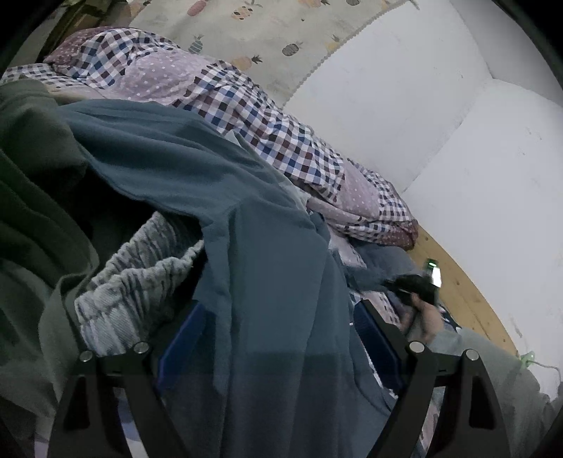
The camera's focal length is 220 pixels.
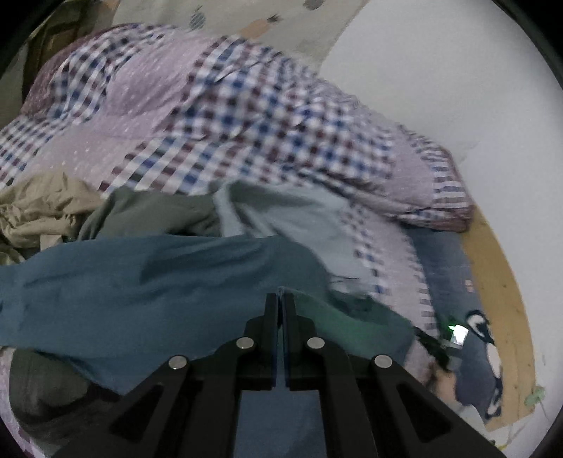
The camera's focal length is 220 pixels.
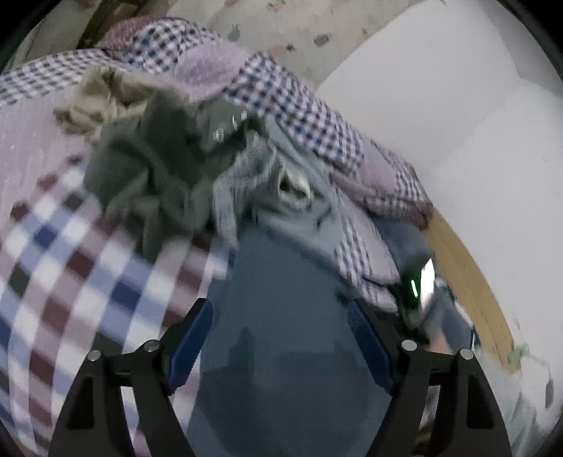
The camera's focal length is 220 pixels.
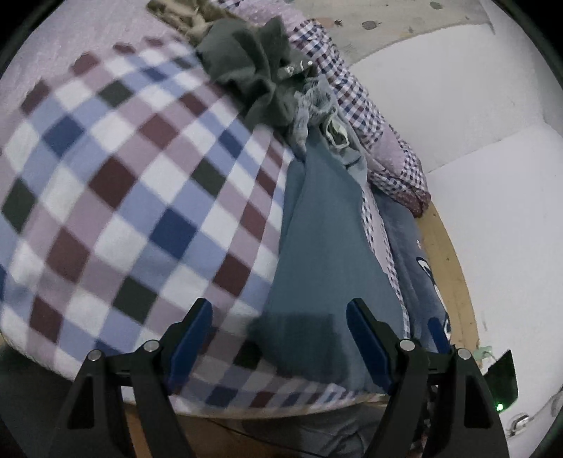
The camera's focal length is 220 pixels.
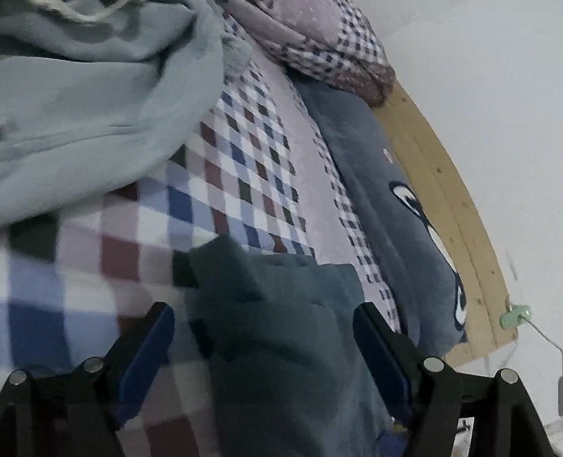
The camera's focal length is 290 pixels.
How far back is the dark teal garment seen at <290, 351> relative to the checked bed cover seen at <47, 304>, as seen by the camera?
4.7 centimeters behind.

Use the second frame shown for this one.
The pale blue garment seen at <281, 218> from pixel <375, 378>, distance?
33.9 centimeters

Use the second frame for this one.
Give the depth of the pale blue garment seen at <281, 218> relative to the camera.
Maybe 38.4 centimeters.

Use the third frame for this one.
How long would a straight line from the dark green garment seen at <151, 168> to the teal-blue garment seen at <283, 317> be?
I get 21.5 centimeters.

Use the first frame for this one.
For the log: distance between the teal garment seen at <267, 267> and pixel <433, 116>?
Best guess: 182.2 centimeters.

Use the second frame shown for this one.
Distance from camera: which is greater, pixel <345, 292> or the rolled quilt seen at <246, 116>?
Looks like the rolled quilt seen at <246, 116>.

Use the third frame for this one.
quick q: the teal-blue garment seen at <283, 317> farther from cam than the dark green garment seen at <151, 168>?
yep

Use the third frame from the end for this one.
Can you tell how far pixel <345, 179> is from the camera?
92.8 centimeters from the camera.

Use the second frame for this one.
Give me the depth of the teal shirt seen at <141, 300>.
16.7 centimeters or so.

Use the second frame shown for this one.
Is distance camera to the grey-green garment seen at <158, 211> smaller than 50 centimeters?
yep

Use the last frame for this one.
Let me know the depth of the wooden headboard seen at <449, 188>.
I'd estimate 92.7 centimeters.

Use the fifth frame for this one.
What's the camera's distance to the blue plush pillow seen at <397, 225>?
The camera is 71.0 centimeters from the blue plush pillow seen at <397, 225>.

